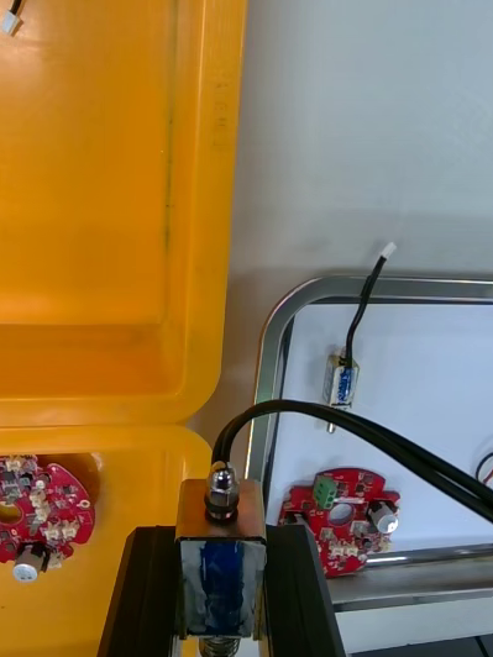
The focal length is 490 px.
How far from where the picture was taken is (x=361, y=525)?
0.359 meters

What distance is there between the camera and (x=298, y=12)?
0.222 metres

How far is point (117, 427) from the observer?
218 mm

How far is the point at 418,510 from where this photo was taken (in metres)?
0.376

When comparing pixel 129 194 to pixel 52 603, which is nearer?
pixel 129 194

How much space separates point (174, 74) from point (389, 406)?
0.783 feet

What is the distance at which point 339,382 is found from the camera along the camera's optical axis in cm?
29.6

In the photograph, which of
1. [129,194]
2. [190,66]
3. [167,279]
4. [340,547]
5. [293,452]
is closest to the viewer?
[190,66]

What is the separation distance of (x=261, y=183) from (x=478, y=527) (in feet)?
1.080

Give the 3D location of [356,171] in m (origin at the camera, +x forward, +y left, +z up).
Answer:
(0.259, -0.058, 0.084)

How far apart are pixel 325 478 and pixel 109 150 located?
0.816 ft

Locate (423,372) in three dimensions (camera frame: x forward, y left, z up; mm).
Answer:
(321, -114, -28)

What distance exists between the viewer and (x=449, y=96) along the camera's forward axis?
252mm

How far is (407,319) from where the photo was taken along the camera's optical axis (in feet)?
0.987

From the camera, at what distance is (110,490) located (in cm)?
31.1

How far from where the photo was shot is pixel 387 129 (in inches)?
9.95

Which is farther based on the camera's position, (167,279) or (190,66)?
(167,279)

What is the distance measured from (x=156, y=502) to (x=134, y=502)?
0.015m

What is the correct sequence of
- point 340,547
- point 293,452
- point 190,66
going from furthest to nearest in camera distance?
point 340,547
point 293,452
point 190,66

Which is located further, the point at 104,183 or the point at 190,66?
the point at 104,183

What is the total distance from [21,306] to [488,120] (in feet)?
0.884

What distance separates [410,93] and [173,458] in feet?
0.765

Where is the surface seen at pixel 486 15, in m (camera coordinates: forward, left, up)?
(0.239, -0.119, 0.156)
